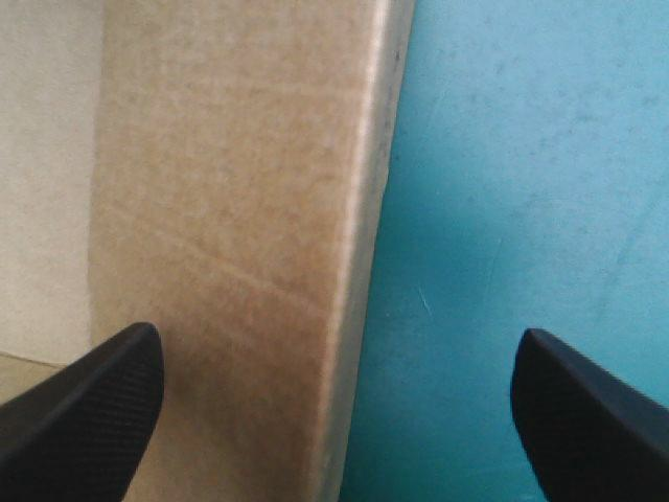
The distance between the camera and the point at (101,459) comes out to 3.7 in.
The point at (598,196) sits 7.2 in from the camera.
A straight line from the point at (585,81) to the point at (569,197) would be 1.6 in long.
Relative to the camera, the point at (442,400) sits at a depth of 8.0 in.
Along the camera's viewing axis, the point at (569,197) is 7.3 in out.
